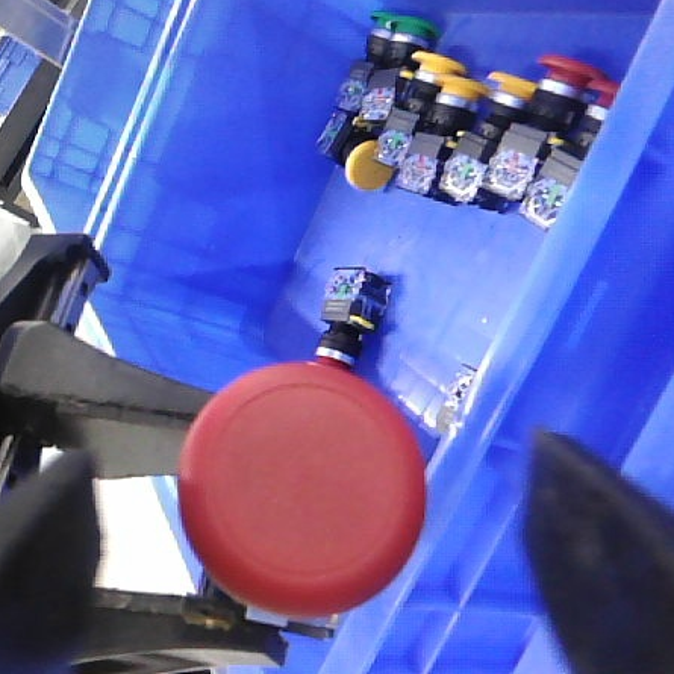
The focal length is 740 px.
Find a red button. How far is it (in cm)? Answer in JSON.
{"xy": [303, 473], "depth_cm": 11.1}
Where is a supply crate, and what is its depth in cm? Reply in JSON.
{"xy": [623, 329], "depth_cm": 20.9}
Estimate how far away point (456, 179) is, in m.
0.441
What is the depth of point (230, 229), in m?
0.602
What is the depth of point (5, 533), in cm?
8.7
